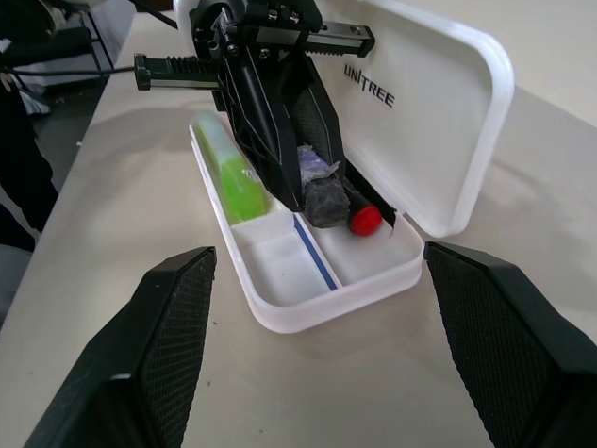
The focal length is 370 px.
How far is the pencil case seen at <438, 111> from where the picture was taken, in centimeters? Answer in JSON. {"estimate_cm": 15.4}
How far is the small dark eraser-like block seen at <323, 200> from where the picture was taken, in centimeters? Answer in JSON. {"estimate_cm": 14.6}
How far is the green highlighter seen at <232, 172> from where the picture was taken, in centimeters? Answer in JSON. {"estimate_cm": 21.9}
How far is the point at <250, 299> from where the picture was taken, in centimeters? Answer in JSON. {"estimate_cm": 16.4}
How far is the point at <561, 109> from where the picture was taken, in centimeters? Answer in JSON. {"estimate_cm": 27.9}
How far is the point at <409, 169> from where the picture was taken, in centimeters? Answer in JSON. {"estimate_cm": 18.6}
